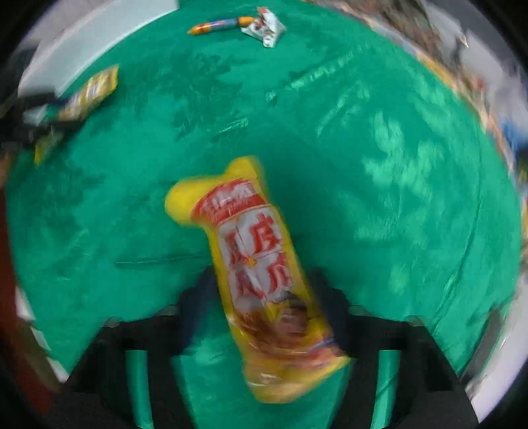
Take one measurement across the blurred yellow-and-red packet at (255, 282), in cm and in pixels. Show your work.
Actual size ≈ 4.8 cm
Edge pixels: (220, 298), (299, 262)
Size in the image = √((299 − 220)² + (298 − 262)²) = 87 px
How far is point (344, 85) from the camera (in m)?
0.174
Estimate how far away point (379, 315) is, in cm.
12.3
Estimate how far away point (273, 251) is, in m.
0.105
